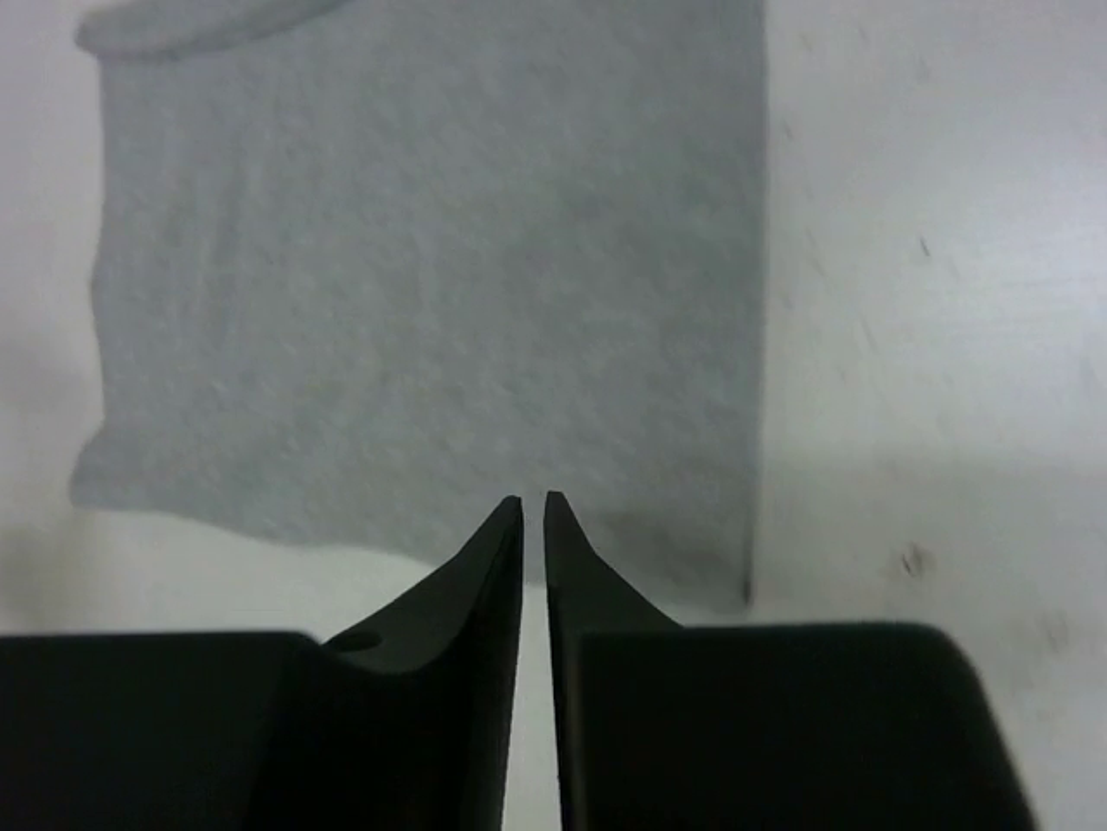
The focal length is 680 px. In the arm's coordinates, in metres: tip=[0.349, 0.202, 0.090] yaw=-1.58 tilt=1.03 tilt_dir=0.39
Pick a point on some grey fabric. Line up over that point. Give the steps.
Grey fabric: at (428, 267)
Going straight down, the gripper lands at: (667, 490)
Offset right in the picture ≈ -0.094 m
Offset up in the picture ≈ 0.082 m
Picture right, in the arm's axes = (cos(yaw), sin(yaw)) = (cos(-1.58), sin(-1.58)) = (-0.009, -1.000)
Picture up, in the arm's axes = (-sin(yaw), cos(yaw)) = (1.000, -0.009)
Move = offset right × picture right + offset up × picture up = -0.094 × (-0.009, -1.000) + 0.082 × (1.000, -0.009) = (0.083, 0.093) m
New position = tip + move = (0.349, 0.202) + (0.083, 0.093) = (0.432, 0.295) m
Length of the move = √(0.083² + 0.093²) = 0.125 m
Lined up to begin with (within 0.02 m)? 0.125 ≥ 0.02, so no
